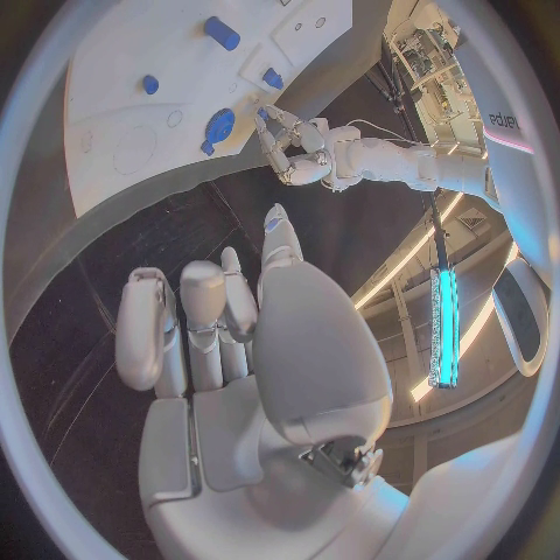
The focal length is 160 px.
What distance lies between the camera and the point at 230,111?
0.701 feet

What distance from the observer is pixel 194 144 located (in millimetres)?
226

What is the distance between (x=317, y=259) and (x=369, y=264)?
1.286 feet

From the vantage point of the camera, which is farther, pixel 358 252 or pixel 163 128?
pixel 358 252

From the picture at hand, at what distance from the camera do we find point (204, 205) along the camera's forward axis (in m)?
0.724

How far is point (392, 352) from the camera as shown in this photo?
6.729 feet

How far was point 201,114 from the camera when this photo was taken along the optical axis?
0.180 meters

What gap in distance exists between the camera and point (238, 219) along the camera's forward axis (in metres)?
0.886

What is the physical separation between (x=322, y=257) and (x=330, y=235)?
0.435 feet

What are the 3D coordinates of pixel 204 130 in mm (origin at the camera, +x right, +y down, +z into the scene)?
(-122, -212, 216)

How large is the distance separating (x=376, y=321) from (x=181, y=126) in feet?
10.808

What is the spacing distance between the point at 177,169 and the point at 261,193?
2.100ft

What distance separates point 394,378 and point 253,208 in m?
2.612

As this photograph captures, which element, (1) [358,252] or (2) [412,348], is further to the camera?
(2) [412,348]

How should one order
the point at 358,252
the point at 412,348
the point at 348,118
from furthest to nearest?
the point at 412,348 > the point at 358,252 > the point at 348,118

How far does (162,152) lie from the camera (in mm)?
179

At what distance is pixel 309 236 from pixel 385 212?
1.699 feet

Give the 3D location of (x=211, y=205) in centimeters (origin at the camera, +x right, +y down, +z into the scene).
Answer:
(-32.4, -30.8, 75.4)

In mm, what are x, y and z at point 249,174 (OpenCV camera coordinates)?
(-137, -463, 790)

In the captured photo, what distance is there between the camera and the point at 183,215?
642 millimetres

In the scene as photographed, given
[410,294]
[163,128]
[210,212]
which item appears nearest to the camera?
[163,128]

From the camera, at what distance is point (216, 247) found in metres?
0.798

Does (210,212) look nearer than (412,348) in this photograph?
Yes
